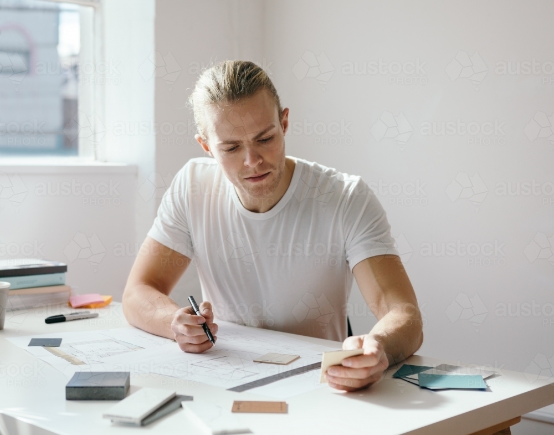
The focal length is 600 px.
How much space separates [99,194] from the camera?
2.48 metres

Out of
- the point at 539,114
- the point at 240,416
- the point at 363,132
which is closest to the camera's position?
the point at 240,416

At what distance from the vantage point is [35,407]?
1.01m

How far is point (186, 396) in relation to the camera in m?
1.04

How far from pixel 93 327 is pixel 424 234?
1.34 meters

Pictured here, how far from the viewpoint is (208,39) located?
2.70 m

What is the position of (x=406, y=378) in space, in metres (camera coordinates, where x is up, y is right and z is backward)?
(-0.31, 0.25, -1.16)

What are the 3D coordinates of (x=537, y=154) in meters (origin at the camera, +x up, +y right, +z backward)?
(0.21, 0.89, -2.03)

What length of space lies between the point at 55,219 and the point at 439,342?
1599 mm

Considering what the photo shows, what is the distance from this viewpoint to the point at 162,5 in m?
2.52

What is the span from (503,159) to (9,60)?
77.9 inches

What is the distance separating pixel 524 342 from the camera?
211cm

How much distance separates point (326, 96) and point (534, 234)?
3.61 ft

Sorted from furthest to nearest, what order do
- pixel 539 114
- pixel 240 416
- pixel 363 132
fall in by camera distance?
pixel 363 132 > pixel 539 114 > pixel 240 416

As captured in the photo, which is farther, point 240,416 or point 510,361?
point 510,361

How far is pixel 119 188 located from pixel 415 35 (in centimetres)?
136

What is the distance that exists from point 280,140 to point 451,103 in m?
0.93

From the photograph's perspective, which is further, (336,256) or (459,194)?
(459,194)

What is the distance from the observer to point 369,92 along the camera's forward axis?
2.52 meters

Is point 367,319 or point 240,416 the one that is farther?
point 367,319

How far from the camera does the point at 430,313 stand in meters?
2.37

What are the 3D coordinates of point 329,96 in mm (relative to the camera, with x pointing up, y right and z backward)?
(544, 237, -2676)

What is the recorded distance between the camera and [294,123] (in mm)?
2855
